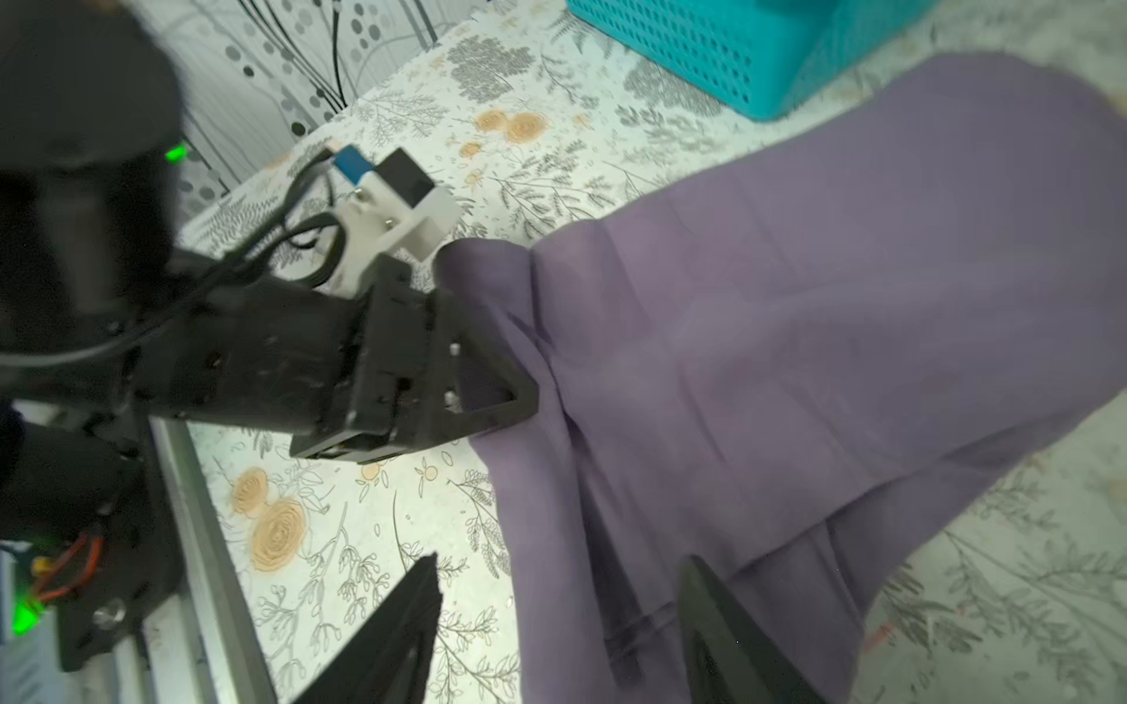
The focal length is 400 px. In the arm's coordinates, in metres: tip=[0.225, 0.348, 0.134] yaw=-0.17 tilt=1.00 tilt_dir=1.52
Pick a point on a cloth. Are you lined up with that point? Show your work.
Cloth: pixel (843, 318)
Where the gripper would land, going straight down: (603, 587)
Gap right in the picture ≈ 0.132 m
Gap up in the picture ≈ 0.114 m
Picture right, in the arm's axes = (cos(yaw), sin(yaw)) = (cos(-0.17), sin(-0.17)) = (0.986, -0.169)
Picture up, in the arm's axes = (-sin(yaw), cos(yaw)) = (0.169, 0.986)
Move = gap right * picture right + gap up * picture up = 0.132 * (0.986, -0.169) + 0.114 * (0.169, 0.986) = (0.149, 0.090) m
New position = tip + move = (0.225, 0.348) + (0.149, 0.090) = (0.374, 0.438) m
Distance to move = sqrt(0.149^2 + 0.090^2) = 0.174 m
Lined up (within 0.02 m)? 0.174 >= 0.02, so no
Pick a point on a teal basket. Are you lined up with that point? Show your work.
Teal basket: pixel (757, 52)
Where the gripper would land, going straight down: (603, 587)
Gap right in the picture ≈ 0.122 m
Gap up in the picture ≈ 0.289 m
Picture right, in the arm's axes = (cos(yaw), sin(yaw)) = (cos(-0.17), sin(-0.17)) = (0.986, -0.169)
Picture up, in the arm's axes = (-sin(yaw), cos(yaw)) = (0.169, 0.986)
Move = gap right * picture right + gap up * picture up = 0.122 * (0.986, -0.169) + 0.289 * (0.169, 0.986) = (0.169, 0.264) m
New position = tip + move = (0.225, 0.348) + (0.169, 0.264) = (0.394, 0.612) m
Distance to move = sqrt(0.169^2 + 0.264^2) = 0.313 m
Lined up (within 0.02 m)? 0.313 >= 0.02, so no
